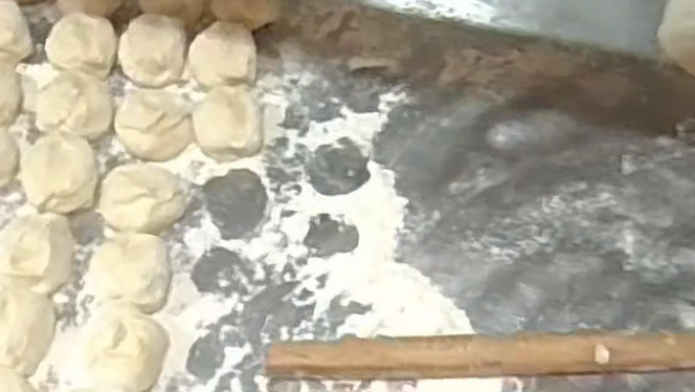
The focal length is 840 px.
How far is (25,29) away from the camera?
0.621 m

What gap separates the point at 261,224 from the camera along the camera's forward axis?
0.581 m

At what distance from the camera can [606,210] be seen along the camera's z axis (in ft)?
1.938

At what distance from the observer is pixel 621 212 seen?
0.589 metres

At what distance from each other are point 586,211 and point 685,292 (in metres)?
0.084

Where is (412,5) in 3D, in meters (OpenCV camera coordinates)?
(0.052, -0.151, 0.668)

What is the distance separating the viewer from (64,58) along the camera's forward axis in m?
0.603

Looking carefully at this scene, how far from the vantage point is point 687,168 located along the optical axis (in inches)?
23.72

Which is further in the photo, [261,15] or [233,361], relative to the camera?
[261,15]

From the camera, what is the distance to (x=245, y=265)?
566 mm

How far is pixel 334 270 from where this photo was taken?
56.4 centimetres

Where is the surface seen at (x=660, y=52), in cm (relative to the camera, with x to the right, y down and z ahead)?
(24.1, -11.0, 64.6)

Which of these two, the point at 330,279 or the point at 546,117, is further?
the point at 546,117

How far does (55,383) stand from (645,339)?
0.371 metres

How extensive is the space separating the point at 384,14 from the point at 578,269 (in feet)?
0.823

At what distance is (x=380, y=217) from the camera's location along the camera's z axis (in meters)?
0.582

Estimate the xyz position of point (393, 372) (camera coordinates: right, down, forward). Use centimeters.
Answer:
(2.8, 10.9, 51.8)

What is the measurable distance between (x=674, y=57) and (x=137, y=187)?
412 millimetres

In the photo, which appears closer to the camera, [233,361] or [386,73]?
[233,361]

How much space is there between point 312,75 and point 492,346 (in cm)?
24.8

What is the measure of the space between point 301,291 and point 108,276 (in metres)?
0.125
